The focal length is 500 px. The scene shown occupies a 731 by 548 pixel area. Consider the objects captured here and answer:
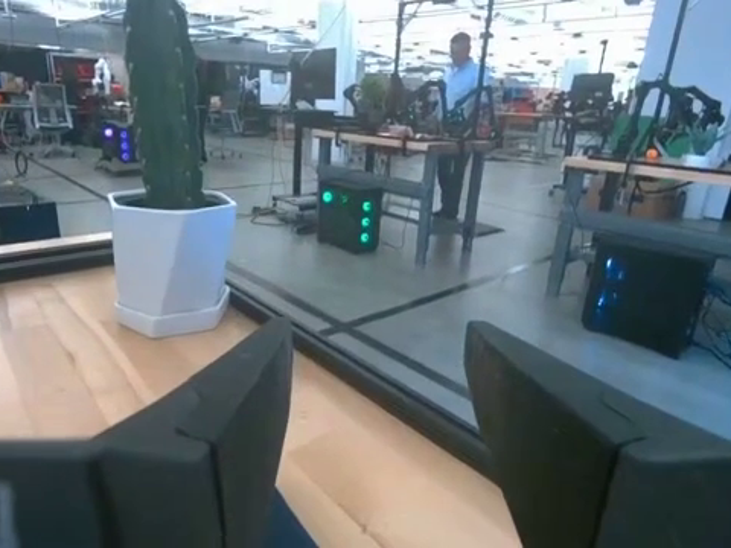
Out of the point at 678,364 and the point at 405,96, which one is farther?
the point at 405,96

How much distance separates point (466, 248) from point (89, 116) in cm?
343.9

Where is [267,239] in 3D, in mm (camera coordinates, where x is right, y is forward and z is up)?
(-747, 3712, 259)

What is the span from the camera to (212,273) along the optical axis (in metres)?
0.53

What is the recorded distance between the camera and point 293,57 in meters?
3.49

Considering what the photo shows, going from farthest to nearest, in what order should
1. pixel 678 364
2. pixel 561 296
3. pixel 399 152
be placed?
pixel 399 152, pixel 561 296, pixel 678 364

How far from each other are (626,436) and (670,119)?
3.12 meters

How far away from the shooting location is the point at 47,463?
0.112 feet

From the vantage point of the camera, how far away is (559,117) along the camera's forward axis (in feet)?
13.15

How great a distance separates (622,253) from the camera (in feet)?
7.85

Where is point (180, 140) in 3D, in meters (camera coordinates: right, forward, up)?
(-0.189, 0.493, 0.136)

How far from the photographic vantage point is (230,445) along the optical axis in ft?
0.22

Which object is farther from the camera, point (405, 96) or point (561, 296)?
point (405, 96)

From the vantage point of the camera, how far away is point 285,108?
147.09 inches

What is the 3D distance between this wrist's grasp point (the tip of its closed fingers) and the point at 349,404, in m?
0.34

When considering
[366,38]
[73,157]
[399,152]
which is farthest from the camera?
[73,157]

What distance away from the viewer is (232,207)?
52.9cm

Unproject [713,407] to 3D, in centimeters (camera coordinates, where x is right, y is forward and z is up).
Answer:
(130.7, 195.1, -50.2)

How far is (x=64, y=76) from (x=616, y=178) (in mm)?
4285

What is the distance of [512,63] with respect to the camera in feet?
13.31

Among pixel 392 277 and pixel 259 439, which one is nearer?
pixel 259 439

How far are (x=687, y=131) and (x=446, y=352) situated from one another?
64.52 inches

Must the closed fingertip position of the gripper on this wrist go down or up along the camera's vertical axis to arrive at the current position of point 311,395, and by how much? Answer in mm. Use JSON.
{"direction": "down", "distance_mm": 90}

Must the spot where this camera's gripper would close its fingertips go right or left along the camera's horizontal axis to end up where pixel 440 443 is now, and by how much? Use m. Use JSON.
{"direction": "right", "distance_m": 0.055}

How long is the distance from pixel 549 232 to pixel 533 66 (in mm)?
1359

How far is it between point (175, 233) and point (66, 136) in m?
4.60

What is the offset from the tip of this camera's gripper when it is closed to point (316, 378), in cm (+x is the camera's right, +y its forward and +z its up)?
(-5.1, 36.3, -8.1)
